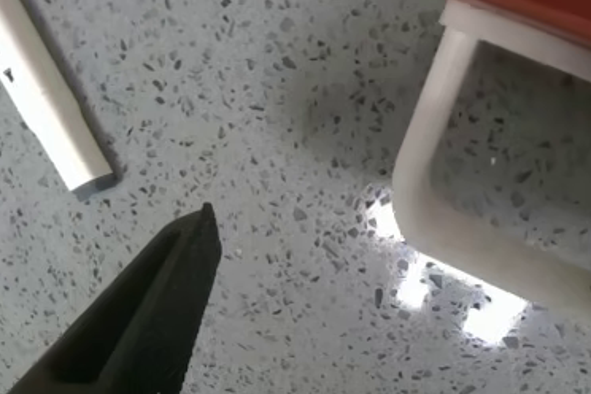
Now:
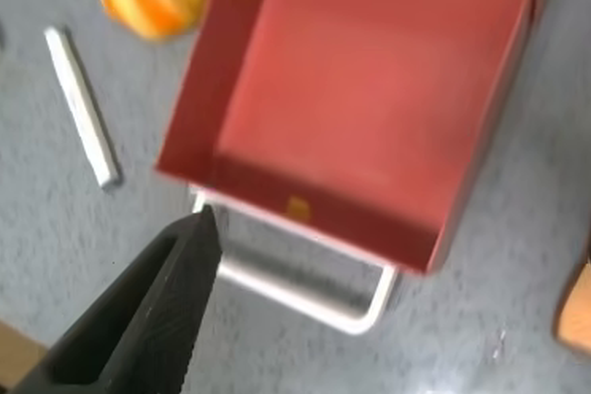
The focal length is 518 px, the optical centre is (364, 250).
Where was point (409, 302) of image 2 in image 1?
out of view
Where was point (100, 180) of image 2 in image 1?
[70, 182]
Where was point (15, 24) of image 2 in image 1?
out of view
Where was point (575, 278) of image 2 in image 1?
out of view
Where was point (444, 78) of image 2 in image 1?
out of view
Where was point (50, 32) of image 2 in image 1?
out of view
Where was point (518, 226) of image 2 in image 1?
out of view
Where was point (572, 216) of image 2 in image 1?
out of view
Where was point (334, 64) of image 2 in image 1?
out of view
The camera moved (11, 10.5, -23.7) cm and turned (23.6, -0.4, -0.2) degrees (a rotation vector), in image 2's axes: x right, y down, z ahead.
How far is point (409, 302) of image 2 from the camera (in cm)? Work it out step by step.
Match in image 1: out of view, so can't triangulate
Depth by eye ≈ 35.1 cm
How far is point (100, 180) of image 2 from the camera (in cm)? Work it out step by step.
Match in image 1: (70, 182)
Lens distortion: small
Corrected for the turn = (70, 182) rotated by (-23.6, 0.4, 0.2) degrees = (65, 398)
Disparity in y = 398 - 180 = 218 px
Pixels from centre = 398 - 250 = 148 px
Depth = (focal length * move down - pixels from centre * move ahead) / disparity = (518 * 10.5 - 148 * (-23.7)) / 218 = (5439 - (-3507.6)) / 218 = 8946.6 / 218 = 41.0 cm
